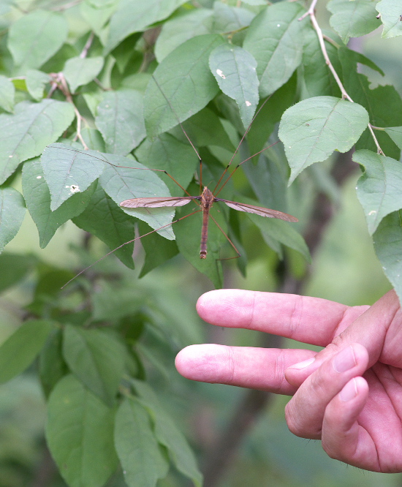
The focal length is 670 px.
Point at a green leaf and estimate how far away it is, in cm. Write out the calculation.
Position in the image: (180, 85)
Endpoints: (148, 135), (213, 34)
Apparent span = sqrt((213 - 148)**2 + (135 - 34)**2) = 120 px
Physical span ~ 5.1 cm
Distance from the camera = focal length * physical span / apparent span = 670 * 5.1 / 120 = 28.5 cm
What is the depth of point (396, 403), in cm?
29.9
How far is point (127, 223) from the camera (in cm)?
27.8
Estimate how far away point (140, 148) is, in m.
0.29
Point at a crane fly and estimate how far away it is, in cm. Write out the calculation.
Position in the image: (201, 200)
Endpoints: (69, 281), (269, 145)
Apparent span = sqrt((269 - 69)**2 + (281 - 145)**2) = 242 px
Physical span ~ 10.7 cm
Distance from the camera = focal length * physical span / apparent span = 670 * 10.7 / 242 = 29.6 cm
